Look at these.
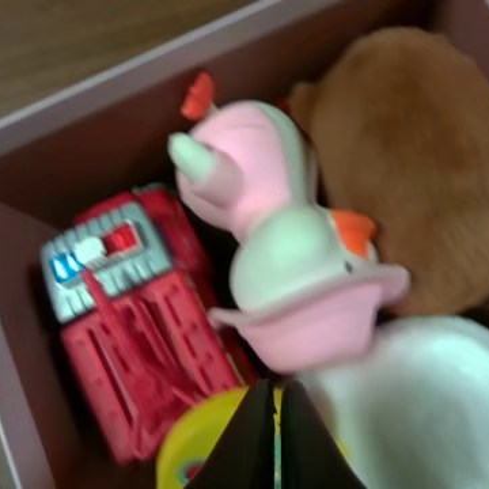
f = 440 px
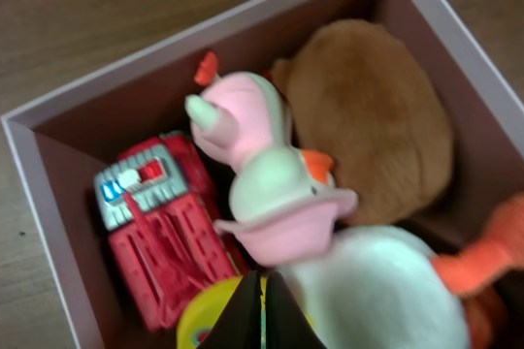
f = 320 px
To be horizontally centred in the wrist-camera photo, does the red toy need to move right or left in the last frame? right
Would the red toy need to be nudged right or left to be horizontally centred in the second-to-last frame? right
